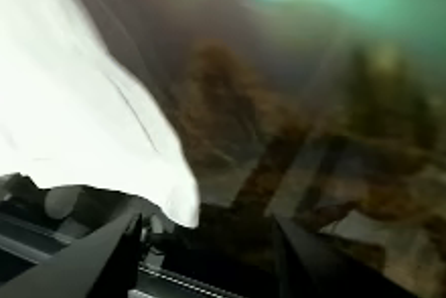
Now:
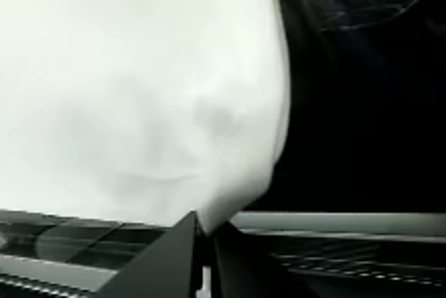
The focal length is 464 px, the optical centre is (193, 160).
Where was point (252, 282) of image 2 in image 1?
on the gripper
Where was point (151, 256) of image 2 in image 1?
on the gripper
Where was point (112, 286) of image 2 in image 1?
on the gripper
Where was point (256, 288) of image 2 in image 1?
on the gripper
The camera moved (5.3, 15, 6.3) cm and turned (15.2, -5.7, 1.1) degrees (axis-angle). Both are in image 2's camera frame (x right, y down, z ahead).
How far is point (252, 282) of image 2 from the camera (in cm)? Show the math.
Same point in image 1: it moves with the camera, so can't triangulate
Estimated depth ≈ 13.2 cm
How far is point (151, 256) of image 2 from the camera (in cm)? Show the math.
Same point in image 1: it moves with the camera, so can't triangulate
Estimated depth ≈ 15.6 cm
